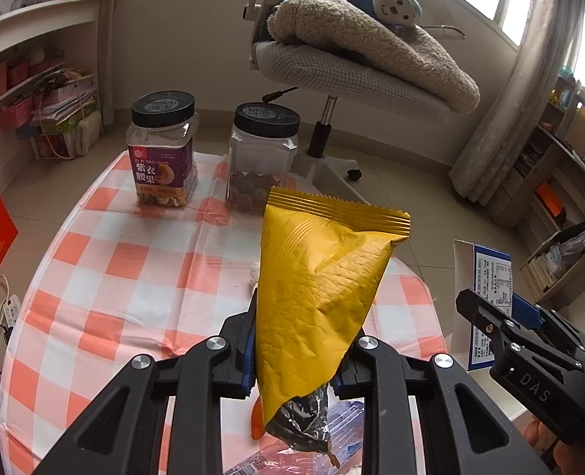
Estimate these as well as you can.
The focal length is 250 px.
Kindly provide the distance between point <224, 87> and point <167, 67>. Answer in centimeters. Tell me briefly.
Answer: 31.3 centimetres
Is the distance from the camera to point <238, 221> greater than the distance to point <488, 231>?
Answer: no
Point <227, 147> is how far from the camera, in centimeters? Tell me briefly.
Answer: Around 104.2 centimetres.
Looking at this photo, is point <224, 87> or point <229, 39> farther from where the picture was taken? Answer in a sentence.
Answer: I think point <224, 87>.
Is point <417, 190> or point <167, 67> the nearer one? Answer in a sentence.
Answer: That's point <167, 67>.
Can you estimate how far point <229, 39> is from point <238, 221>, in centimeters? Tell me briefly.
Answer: About 98.1 centimetres apart.
